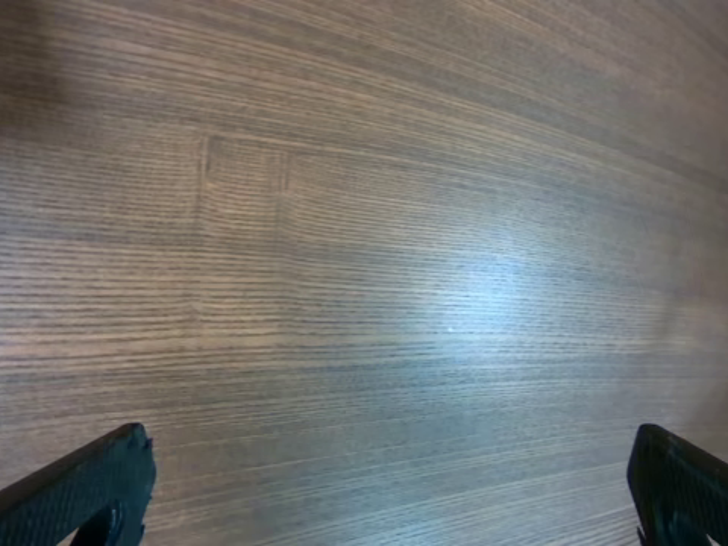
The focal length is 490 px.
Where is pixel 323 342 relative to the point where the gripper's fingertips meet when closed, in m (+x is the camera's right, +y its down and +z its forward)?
(-0.025, 0.000, 0.150)

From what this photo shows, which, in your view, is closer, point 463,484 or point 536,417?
point 463,484

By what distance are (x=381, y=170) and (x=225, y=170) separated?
8.1 cm

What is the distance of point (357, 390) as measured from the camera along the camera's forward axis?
0.254 m

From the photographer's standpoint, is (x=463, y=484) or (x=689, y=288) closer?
(x=463, y=484)

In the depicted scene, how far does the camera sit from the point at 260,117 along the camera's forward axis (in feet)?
0.754

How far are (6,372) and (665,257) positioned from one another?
1.412 ft

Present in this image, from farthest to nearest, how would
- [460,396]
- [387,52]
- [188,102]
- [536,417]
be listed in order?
[536,417] > [460,396] > [387,52] > [188,102]

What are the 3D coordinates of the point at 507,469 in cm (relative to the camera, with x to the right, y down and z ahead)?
(9.1, 12.4, 30.4)

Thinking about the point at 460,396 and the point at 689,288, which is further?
the point at 689,288

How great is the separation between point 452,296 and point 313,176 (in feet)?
0.345

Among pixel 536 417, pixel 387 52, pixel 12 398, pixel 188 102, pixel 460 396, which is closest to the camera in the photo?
pixel 12 398

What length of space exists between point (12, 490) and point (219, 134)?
0.582ft

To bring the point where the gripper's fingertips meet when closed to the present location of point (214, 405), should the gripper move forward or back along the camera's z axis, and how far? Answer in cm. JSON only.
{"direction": "forward", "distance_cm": 12.6}

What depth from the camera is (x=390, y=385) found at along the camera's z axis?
0.865 feet

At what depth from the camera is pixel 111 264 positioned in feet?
0.663

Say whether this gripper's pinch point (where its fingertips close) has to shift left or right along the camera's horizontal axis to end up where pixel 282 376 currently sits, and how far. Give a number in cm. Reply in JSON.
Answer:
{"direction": "left", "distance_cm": 4.3}

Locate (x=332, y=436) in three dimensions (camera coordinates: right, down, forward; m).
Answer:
(-0.015, 0.082, 0.248)

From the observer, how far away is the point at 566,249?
33.0 cm

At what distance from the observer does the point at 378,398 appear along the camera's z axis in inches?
10.24

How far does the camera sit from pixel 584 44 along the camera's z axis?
0.338 meters

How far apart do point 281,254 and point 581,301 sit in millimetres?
220

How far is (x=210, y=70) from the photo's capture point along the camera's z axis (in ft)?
0.720

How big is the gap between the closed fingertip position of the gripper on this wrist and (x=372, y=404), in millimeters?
167

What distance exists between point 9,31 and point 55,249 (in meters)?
0.081

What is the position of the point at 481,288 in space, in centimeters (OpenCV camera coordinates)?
(7.1, 1.0, 29.3)

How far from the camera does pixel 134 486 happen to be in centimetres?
9.2
